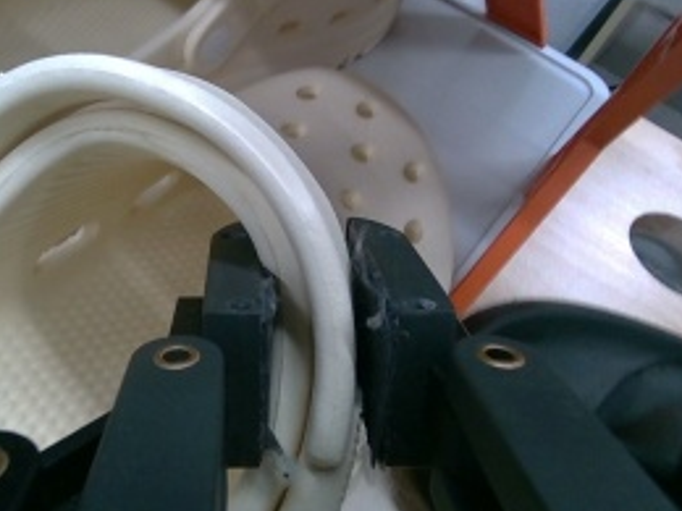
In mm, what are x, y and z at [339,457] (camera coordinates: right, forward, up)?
(-1, 87, -30)

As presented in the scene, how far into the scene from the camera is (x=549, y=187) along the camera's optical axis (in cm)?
18.9

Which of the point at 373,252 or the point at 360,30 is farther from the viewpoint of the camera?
the point at 360,30

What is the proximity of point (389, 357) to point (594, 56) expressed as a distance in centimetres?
162.4

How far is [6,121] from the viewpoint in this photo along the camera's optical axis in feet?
0.33

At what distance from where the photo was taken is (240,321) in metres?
0.08

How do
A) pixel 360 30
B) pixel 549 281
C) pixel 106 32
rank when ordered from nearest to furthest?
pixel 106 32, pixel 549 281, pixel 360 30

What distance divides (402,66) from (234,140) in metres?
0.24

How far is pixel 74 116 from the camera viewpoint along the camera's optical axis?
4.13 inches

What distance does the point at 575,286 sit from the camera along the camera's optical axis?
0.27 meters

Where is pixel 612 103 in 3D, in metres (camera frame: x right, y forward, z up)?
(0.074, 0.167, 0.042)

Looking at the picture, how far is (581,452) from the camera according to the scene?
0.198 feet

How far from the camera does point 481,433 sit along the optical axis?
6.6cm

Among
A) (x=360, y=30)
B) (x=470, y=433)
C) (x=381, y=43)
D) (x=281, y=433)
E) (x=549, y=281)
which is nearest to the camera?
(x=470, y=433)

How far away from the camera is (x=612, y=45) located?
1636 mm

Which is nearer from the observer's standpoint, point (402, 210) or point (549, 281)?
point (402, 210)

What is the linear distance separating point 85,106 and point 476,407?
0.09 meters

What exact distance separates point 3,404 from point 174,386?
0.393 feet

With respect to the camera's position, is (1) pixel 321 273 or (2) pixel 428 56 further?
(2) pixel 428 56

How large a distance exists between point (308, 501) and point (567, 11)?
176.0 cm

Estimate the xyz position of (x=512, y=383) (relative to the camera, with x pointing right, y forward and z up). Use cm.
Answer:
(2.0, 7.1, -1.5)

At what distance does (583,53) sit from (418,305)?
1.61 meters

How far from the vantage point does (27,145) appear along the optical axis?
0.368ft
